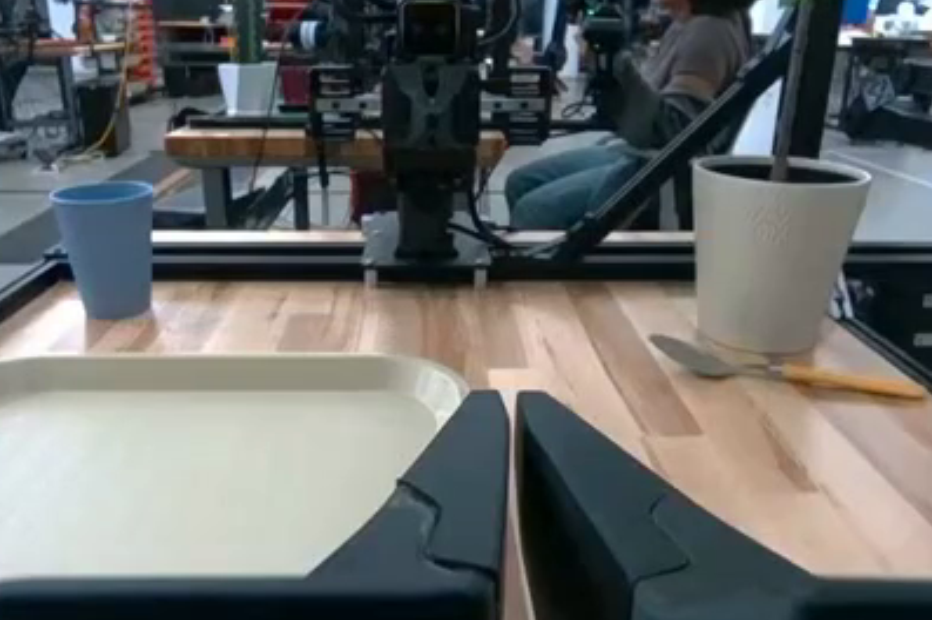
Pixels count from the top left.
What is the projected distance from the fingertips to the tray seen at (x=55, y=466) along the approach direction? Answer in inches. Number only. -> 11.3
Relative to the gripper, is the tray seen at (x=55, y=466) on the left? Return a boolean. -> True
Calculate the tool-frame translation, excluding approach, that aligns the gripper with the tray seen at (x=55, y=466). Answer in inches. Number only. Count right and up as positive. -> [-9.8, -7.5]
